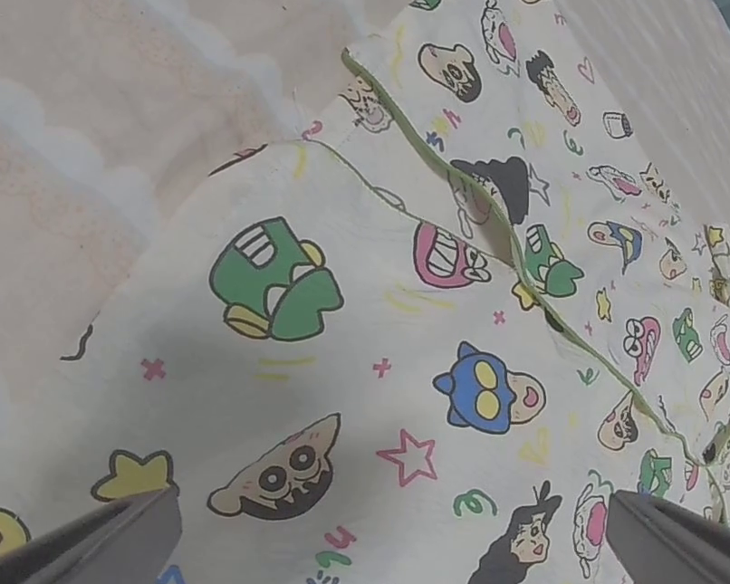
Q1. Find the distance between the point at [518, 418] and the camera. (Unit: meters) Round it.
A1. Approx. 0.22 meters

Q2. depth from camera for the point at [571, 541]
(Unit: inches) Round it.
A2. Approx. 9 inches

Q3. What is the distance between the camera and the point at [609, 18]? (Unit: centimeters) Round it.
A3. Approx. 41 centimeters

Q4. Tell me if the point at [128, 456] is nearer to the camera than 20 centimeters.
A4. Yes

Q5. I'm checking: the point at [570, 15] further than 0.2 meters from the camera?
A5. Yes

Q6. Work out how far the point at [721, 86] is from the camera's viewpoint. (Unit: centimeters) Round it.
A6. Approx. 64 centimeters

